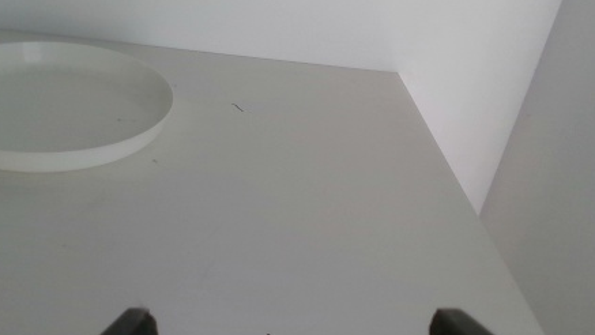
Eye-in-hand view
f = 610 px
**Question:** The white bowl at (37,106) further away than the point at (563,97)?
A: Yes
B: No
**Answer:** B

**Question:** Need depth of the point at (3,222) from the camera.
A: 353 mm
B: 74 mm
C: 161 mm
**Answer:** A

**Question:** How far is the white bowl at (37,106) to the point at (256,140)?
A: 173 mm
B: 51 mm
C: 94 mm
**Answer:** A

**Question:** What's the depth to the point at (256,140)?
A: 323 mm
B: 216 mm
C: 482 mm
**Answer:** C

**Question:** Give the depth of the point at (475,120) relative to the camera.
A: 1347 mm
B: 692 mm
C: 2621 mm
D: 5102 mm
**Answer:** B

